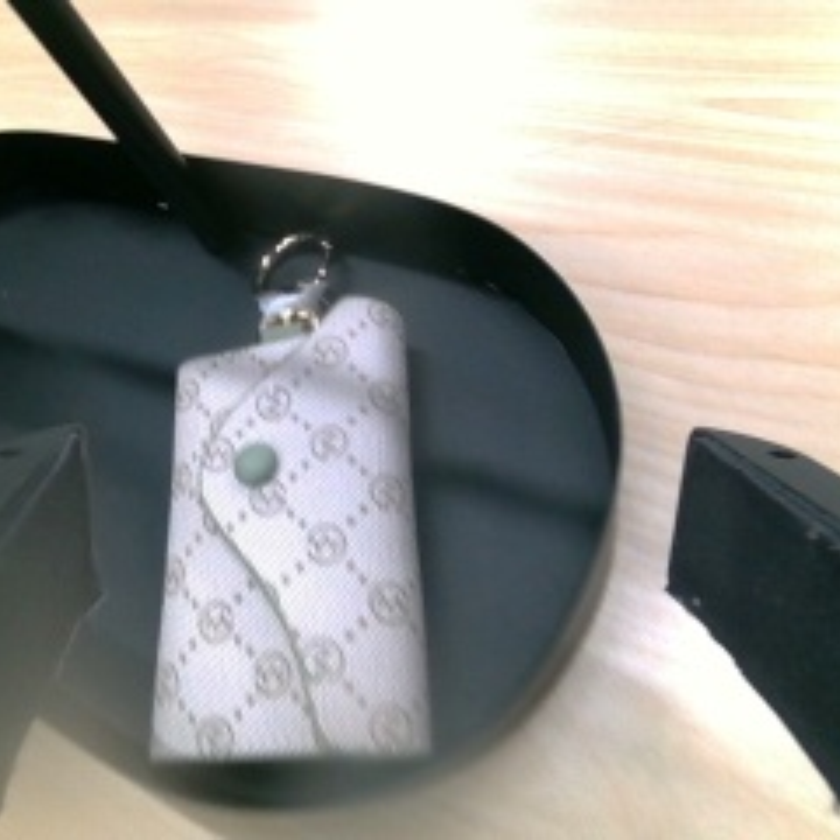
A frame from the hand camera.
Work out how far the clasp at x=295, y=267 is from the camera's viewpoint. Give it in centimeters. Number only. 23.4
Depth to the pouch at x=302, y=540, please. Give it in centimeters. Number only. 16.5
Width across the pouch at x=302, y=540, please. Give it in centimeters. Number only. 5.8
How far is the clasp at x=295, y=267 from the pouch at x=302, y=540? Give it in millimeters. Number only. 100
